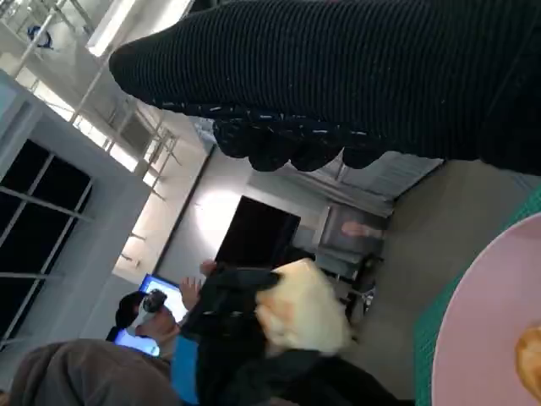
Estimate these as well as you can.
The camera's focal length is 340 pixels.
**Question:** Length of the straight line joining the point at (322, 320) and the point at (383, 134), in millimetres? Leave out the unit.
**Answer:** 112

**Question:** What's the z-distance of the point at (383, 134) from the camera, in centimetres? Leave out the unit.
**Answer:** 7.0

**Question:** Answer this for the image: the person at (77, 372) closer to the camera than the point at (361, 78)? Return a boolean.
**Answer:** False

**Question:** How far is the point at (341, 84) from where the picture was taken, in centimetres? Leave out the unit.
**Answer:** 6.8

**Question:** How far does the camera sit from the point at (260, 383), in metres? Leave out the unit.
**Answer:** 0.174

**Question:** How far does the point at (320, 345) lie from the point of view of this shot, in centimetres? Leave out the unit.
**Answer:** 15.8

